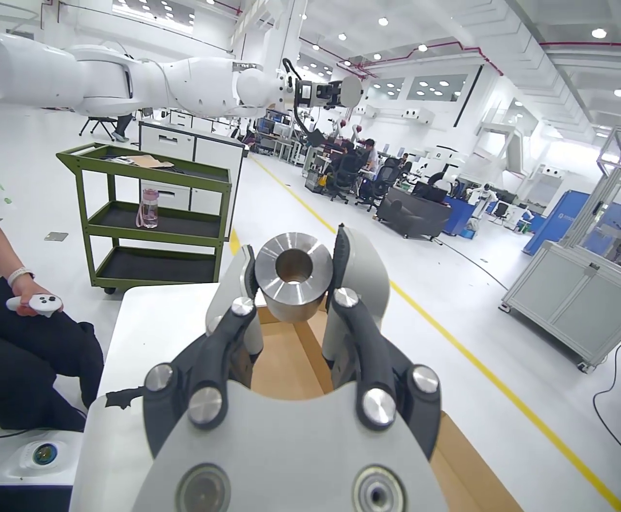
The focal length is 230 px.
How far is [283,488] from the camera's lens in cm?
4.4

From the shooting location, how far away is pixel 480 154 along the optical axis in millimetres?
4758

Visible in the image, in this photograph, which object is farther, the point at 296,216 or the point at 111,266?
the point at 296,216

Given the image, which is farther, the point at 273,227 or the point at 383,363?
the point at 273,227

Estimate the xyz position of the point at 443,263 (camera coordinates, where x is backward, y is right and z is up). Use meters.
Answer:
(-2.944, 1.818, -0.219)

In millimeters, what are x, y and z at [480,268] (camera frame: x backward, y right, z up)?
(-3142, 2500, -306)

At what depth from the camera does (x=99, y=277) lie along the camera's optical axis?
47.53 inches

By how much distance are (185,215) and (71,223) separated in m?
1.09

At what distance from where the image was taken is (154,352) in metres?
0.50

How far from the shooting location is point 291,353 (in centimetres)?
57.2

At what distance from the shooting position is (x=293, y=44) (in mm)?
3857

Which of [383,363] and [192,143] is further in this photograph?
[192,143]

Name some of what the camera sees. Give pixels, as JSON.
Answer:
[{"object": "short steel sleeve", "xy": [294, 277]}]

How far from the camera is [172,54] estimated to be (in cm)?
553.0

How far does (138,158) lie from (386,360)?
144.9 cm

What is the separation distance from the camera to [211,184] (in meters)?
1.08

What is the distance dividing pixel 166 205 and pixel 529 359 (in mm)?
3105

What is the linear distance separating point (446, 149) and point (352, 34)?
410.6cm
